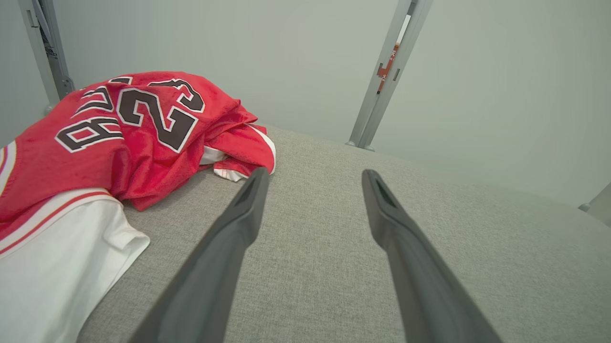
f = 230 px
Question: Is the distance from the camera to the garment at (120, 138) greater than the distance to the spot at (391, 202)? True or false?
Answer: true

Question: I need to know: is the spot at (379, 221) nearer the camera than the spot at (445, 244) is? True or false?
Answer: true

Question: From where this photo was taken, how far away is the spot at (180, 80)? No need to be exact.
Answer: 27 cm

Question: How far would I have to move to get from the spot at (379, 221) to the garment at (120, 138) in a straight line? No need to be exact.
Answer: 23 cm

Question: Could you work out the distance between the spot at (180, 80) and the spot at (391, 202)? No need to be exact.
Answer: 28 cm

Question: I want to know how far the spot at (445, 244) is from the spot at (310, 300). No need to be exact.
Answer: 19 cm

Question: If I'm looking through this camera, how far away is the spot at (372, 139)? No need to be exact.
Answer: 79 cm

